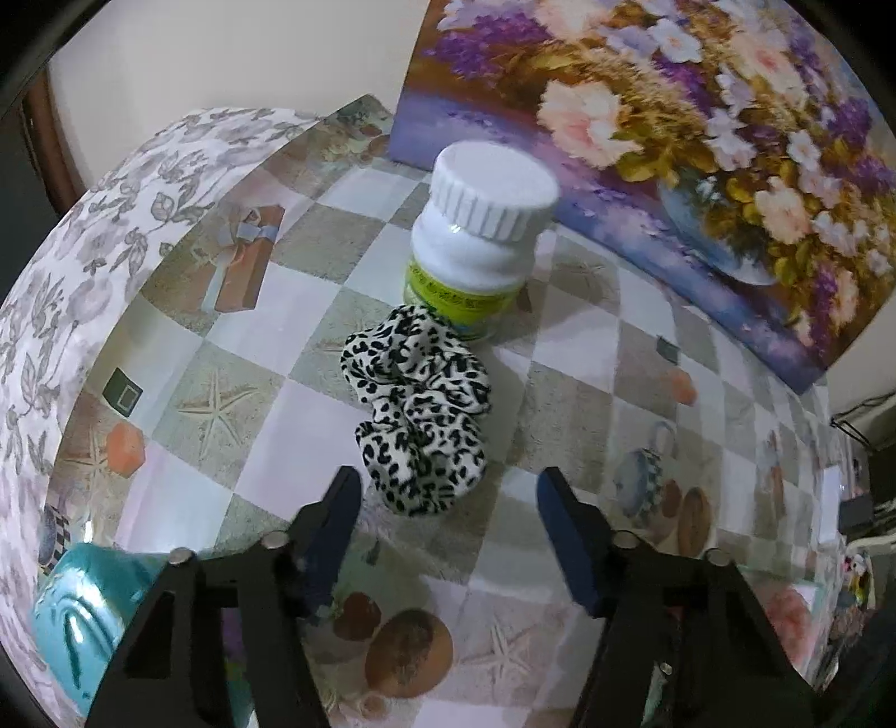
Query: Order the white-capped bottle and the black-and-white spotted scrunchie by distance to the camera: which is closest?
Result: Between the black-and-white spotted scrunchie and the white-capped bottle, the nearer to the camera turns out to be the white-capped bottle.
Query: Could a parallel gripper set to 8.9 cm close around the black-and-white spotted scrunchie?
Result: Yes.
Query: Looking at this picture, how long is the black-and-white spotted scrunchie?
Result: The longest visible dimension of the black-and-white spotted scrunchie is 9.5 cm.
